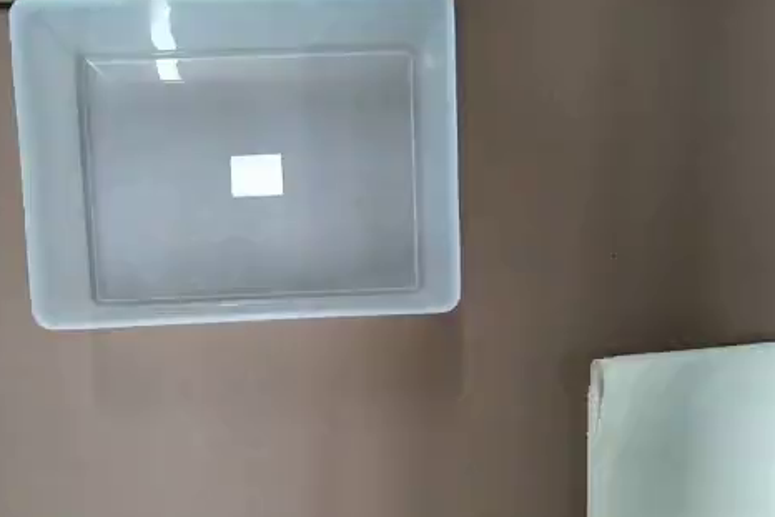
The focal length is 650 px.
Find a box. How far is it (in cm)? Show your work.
Position in the image: (441, 162)
Endpoints: (20, 164), (458, 149)
Apparent size = √((458 - 20)² + (164 - 149)²) = 438 px
Real size ≈ 32.9 cm
Depth = focal length · real size / apparent size = 650 · 32.9 / 438 = 48.8 cm
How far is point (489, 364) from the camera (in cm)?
59.4
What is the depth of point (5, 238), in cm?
57.4
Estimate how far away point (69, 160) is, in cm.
54.8
